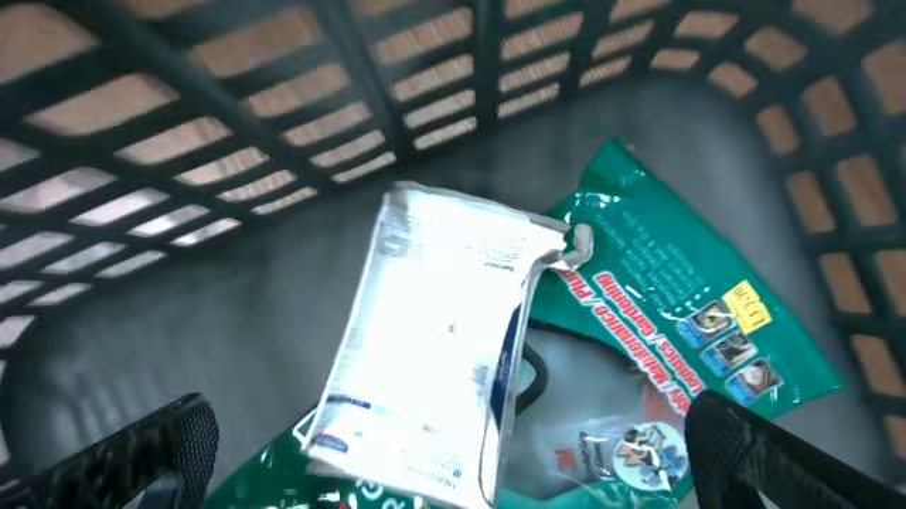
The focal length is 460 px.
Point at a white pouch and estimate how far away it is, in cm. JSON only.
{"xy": [432, 340], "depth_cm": 18.7}
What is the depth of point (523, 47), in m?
0.14
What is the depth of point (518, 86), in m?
0.17
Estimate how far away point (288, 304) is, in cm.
21.3
